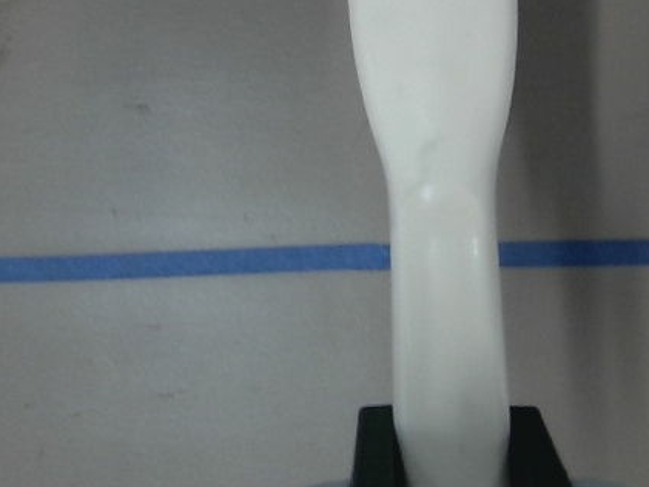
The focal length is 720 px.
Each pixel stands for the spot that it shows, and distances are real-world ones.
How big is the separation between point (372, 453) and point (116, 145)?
16.8cm

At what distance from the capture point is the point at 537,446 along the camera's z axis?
0.14m

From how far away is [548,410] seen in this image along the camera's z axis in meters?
0.26

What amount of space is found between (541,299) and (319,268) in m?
0.08

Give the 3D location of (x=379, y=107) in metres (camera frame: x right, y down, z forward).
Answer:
(0.012, -0.029, 0.148)

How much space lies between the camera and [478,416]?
13.8 centimetres

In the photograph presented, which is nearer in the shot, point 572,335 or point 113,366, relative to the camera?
point 572,335

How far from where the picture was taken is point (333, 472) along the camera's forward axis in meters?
0.28

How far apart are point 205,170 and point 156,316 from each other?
58 mm

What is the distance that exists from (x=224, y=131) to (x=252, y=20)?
1.58 inches

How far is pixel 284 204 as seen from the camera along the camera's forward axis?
259 millimetres

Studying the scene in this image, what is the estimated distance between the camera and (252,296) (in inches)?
10.52

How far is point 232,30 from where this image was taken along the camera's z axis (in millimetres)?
250

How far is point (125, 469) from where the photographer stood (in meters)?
0.29

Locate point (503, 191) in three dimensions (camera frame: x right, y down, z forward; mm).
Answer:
(63, -18, 247)

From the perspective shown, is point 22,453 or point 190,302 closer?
point 190,302

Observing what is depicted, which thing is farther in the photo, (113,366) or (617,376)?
(113,366)

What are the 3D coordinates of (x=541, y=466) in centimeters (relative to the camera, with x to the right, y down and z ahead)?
(3.9, 4.0, 13.0)

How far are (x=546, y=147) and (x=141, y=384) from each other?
0.17 metres

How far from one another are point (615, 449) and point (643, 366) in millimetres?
33

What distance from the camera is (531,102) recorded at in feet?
0.79
